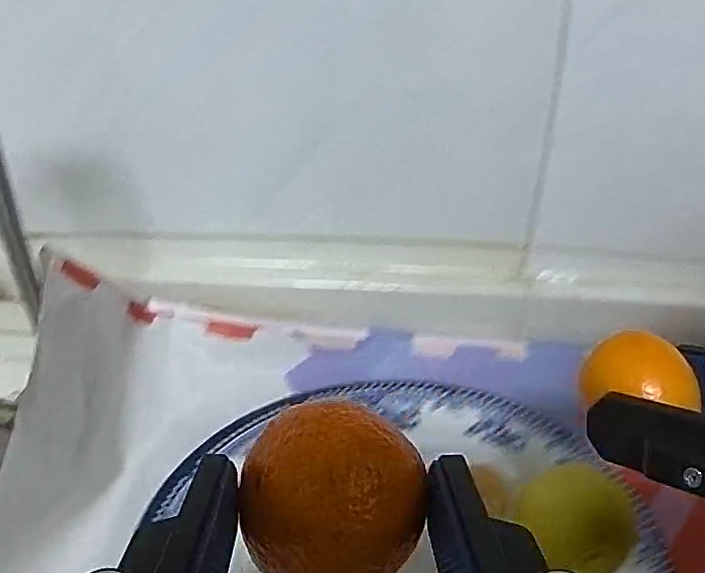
- pixel column 466, row 118 depth from viewpoint: 27.6 centimetres.
- pixel column 194, row 507 depth from viewpoint: 9.7 centimetres.
- pixel column 515, row 4 depth from viewpoint: 24.3 centimetres.
- pixel column 485, row 142 depth from viewpoint: 28.3 centimetres.
- pixel column 469, row 212 depth from viewpoint: 30.6 centimetres.
- pixel column 53, row 37 depth from viewpoint: 25.2 centimetres.
- camera depth of pixel column 650, row 166: 28.4 centimetres.
- distance pixel column 485, row 142 to pixel column 650, row 166: 8.9 centimetres.
